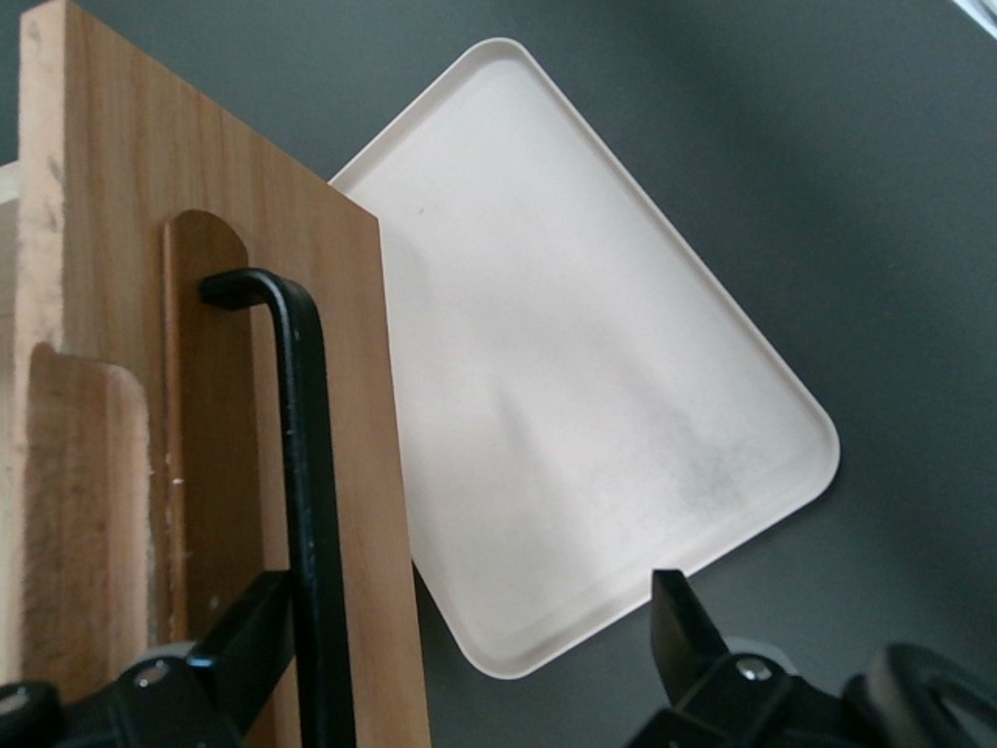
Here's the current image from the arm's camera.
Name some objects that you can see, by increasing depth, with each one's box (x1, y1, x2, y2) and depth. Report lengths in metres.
- wooden box: [0, 0, 428, 746]; 0.132 m
- white plastic tray: [330, 39, 838, 678]; 0.391 m

